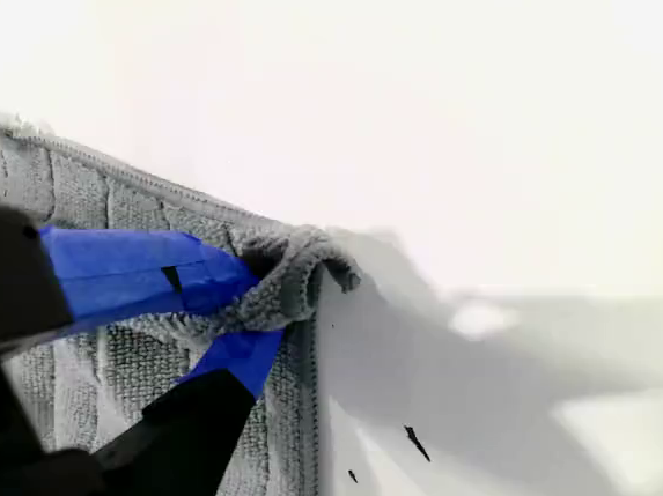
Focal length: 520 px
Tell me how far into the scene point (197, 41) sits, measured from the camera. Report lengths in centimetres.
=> 11.1
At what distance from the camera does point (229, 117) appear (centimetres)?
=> 11.2
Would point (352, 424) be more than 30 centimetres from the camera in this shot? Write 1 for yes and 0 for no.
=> 0
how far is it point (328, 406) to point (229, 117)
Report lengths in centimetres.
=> 7.2
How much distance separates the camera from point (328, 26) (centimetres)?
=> 9.7
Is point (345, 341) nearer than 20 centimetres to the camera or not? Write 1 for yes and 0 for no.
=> 1
